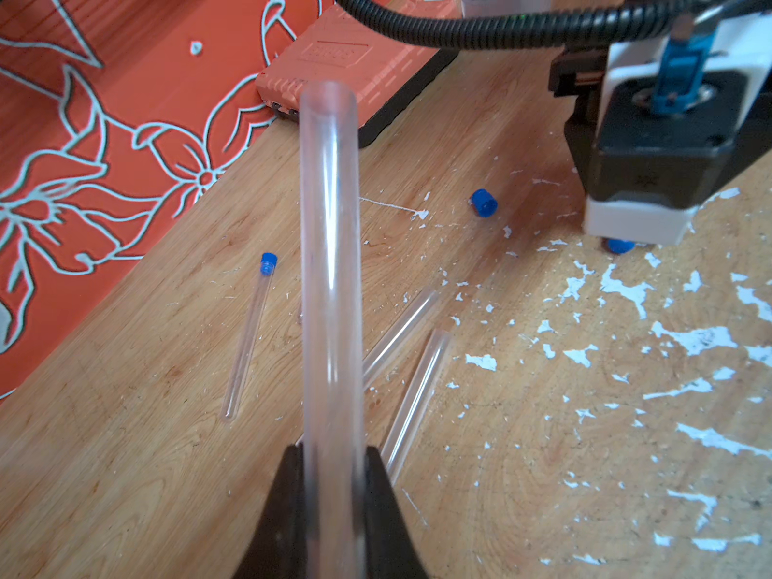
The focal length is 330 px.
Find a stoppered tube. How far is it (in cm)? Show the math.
Pixel: (252, 325)
Edges: (227, 419), (270, 253)
Size in the image = sqrt((270 - 227)^2 + (419 - 253)^2) = 171 px
Physical size: about 15.8 cm
Depth = focal length * physical size / size in the image = 330 * 15.8 / 171 = 30.5 cm
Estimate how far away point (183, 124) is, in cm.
50.2
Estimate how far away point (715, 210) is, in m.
0.201
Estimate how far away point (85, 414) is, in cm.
37.2
